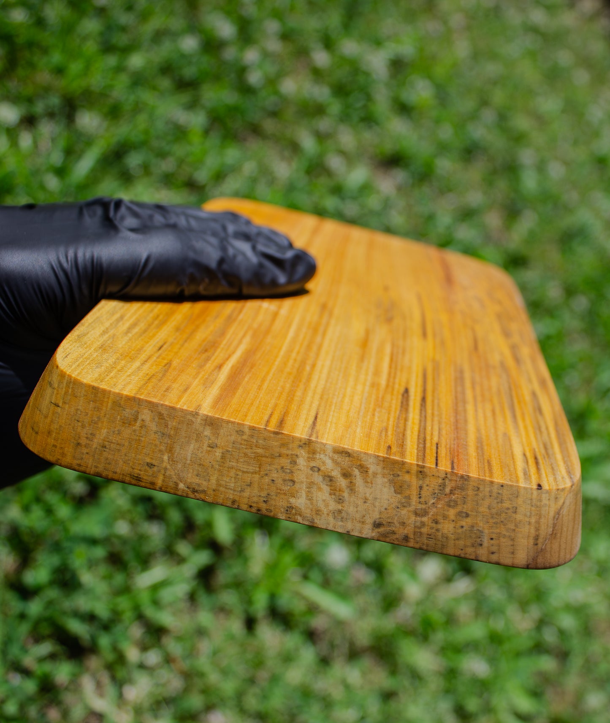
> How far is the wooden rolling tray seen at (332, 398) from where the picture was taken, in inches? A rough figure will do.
13 in
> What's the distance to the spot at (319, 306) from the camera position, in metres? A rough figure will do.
0.39 m
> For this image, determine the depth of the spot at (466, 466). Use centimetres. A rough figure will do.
31 cm
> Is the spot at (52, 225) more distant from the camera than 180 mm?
yes
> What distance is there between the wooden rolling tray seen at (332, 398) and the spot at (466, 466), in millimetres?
52 mm
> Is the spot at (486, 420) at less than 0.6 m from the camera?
yes
